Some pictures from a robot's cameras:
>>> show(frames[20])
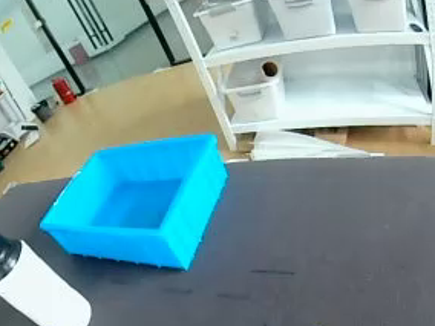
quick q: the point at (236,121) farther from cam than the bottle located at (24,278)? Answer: yes
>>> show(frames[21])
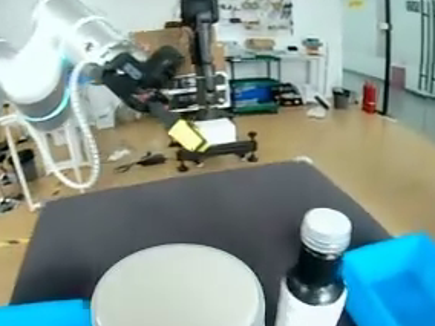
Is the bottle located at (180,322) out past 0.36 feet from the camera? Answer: no
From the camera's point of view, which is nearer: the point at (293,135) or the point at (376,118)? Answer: The point at (293,135) is nearer.
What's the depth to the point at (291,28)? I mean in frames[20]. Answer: I'd say 4.3 feet.
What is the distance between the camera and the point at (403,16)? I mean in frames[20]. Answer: 3.5 feet from the camera.
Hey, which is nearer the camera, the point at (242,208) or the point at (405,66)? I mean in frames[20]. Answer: Closer: the point at (242,208)
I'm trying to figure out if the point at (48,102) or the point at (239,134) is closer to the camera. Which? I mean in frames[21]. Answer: The point at (48,102) is closer to the camera.
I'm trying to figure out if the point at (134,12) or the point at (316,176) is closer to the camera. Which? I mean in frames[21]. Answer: The point at (316,176), by the look of it.
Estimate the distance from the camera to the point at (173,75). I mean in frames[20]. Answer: Looks like 11.2 feet.
